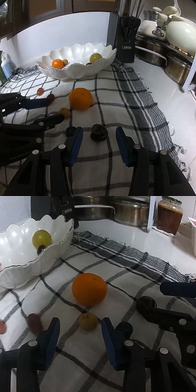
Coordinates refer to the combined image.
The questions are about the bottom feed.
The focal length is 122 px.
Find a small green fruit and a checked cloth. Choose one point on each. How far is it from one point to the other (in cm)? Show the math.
Small green fruit: pixel (88, 321), depth ~ 13.1 cm
Checked cloth: pixel (81, 362), depth ~ 11.4 cm
Difference across the image ~ 4.4 cm
Depth difference = 13.1 - 11.4 = 1.7 cm
Total distance = sqrt(difference across the image**2 + depth difference**2) = sqrt(4.4**2 + 1.7**2) = 4.7 cm
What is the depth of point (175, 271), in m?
0.187
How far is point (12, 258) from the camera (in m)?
0.265
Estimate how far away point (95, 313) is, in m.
0.153
